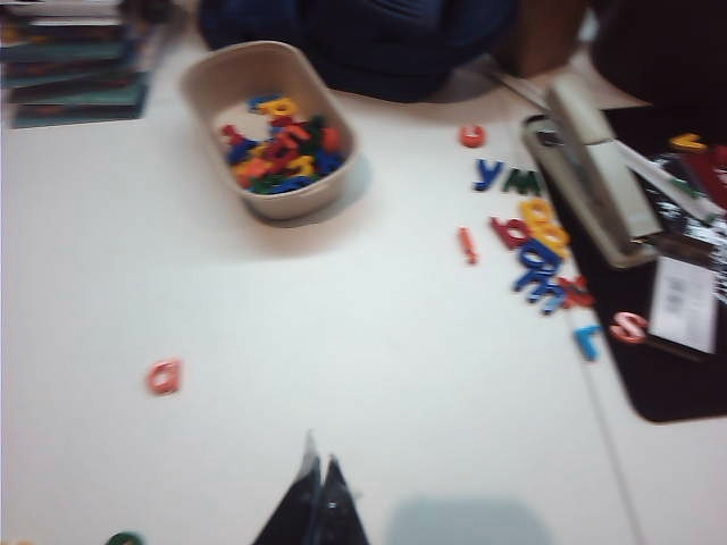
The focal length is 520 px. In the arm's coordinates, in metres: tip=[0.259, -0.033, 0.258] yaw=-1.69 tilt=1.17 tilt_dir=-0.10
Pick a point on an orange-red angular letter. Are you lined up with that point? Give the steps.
Orange-red angular letter: at (165, 376)
Spot straight below the gripper: below the image
Offset right in the image ≈ -0.145 m
Offset up in the image ≈ 0.119 m
Image right, in the arm's axes = (cos(yaw), sin(yaw)) = (cos(-1.69), sin(-1.69)) = (-0.119, -0.993)
Image up, in the arm's axes = (-sin(yaw), cos(yaw)) = (0.993, -0.119)
Move = offset right × image right + offset up × image up = -0.145 × (-0.119, -0.993) + 0.119 × (0.993, -0.119) = (0.135, 0.130) m
Target = tip + move = (0.259, -0.033) + (0.135, 0.130) = (0.394, 0.097) m
Distance to move = √(0.135² + 0.130²) = 0.187 m
Lined up (within 0.02 m)? 0.187 ≥ 0.02, so no
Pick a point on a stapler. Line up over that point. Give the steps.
Stapler: at (591, 170)
Spot straight below the gripper: below the image
Offset right in the image ≈ 0.163 m
Offset up in the image ≈ 0.271 m
Image right, in the arm's axes = (cos(yaw), sin(yaw)) = (cos(-1.69), sin(-1.69)) = (-0.119, -0.993)
Image up, in the arm's axes = (-sin(yaw), cos(yaw)) = (0.993, -0.119)
Move = offset right × image right + offset up × image up = 0.163 × (-0.119, -0.993) + 0.271 × (0.993, -0.119) = (0.250, -0.194) m
Target = tip + move = (0.259, -0.033) + (0.250, -0.194) = (0.509, -0.227) m
Distance to move = √(0.250² + (-0.194)²) = 0.316 m
Lined up to begin with (within 0.02 m)? 0.316 ≥ 0.02, so no
